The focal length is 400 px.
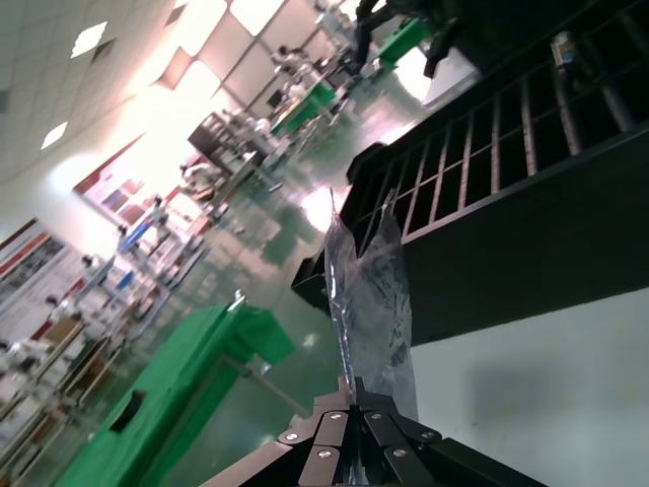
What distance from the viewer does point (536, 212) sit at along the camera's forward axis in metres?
0.335

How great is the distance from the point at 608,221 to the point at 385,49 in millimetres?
2911

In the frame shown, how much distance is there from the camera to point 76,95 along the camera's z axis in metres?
6.497

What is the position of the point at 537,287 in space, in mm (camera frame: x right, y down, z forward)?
(214, 46, 393)

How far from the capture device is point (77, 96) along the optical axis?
6497 millimetres

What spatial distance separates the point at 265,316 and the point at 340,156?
13.228 feet

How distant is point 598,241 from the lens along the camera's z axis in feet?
1.106

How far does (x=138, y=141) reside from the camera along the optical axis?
7716mm

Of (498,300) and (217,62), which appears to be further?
(217,62)

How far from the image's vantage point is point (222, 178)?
600.8 centimetres

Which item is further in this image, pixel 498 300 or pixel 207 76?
pixel 207 76

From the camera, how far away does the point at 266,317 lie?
1.248 meters

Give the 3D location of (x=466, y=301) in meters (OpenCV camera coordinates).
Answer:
(0.159, 0.066, 0.438)

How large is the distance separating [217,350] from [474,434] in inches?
35.28

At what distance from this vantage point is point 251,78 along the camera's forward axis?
801.4cm

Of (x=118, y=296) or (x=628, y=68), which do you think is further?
(x=118, y=296)

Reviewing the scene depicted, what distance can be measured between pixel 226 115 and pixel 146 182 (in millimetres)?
2059
